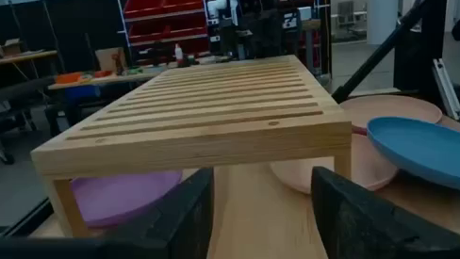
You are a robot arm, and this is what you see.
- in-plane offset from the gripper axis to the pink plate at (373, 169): Right 0.200m and down 0.170m
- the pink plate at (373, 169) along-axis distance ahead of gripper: 0.340m
